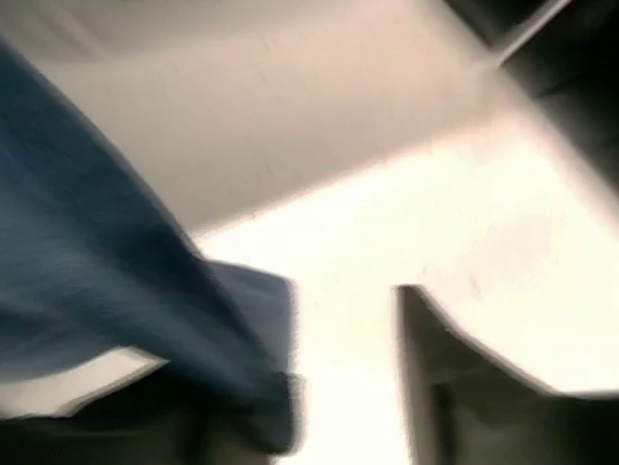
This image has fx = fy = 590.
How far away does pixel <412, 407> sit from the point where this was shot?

11.8cm

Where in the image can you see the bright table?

<540, 254>

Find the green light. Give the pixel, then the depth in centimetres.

Not in frame

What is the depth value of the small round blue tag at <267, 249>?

No small round blue tag in view

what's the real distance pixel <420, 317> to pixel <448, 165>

23.9cm

